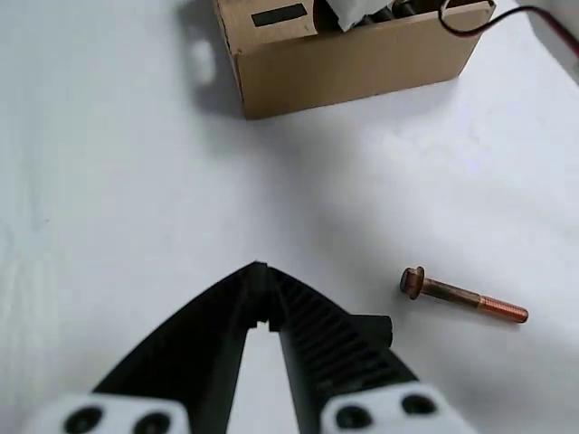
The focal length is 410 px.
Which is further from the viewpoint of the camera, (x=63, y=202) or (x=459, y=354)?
(x=63, y=202)

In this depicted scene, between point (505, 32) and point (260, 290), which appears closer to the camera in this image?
point (260, 290)

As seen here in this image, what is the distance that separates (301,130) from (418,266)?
0.137 meters

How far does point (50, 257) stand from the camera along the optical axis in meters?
0.271

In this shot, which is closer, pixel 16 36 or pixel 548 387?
pixel 548 387

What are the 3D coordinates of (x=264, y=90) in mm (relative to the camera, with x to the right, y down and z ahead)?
(-19, -93, 302)

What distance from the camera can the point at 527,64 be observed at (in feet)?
1.157

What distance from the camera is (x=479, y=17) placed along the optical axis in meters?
0.291

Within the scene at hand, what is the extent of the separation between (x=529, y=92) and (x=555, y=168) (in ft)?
0.252

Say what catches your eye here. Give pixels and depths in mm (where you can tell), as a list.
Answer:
- bolt [461, 297]: 242 mm
- sleeve [378, 327]

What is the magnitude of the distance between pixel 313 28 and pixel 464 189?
0.671 ft

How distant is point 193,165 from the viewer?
1.006 ft

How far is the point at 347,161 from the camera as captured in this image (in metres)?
0.306

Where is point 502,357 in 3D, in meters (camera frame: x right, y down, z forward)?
(0.122, 0.081, 0.235)

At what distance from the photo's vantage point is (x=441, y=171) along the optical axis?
0.300 meters

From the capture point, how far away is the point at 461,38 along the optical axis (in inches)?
12.00

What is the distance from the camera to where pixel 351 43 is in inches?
11.13

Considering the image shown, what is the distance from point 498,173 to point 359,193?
0.103 m
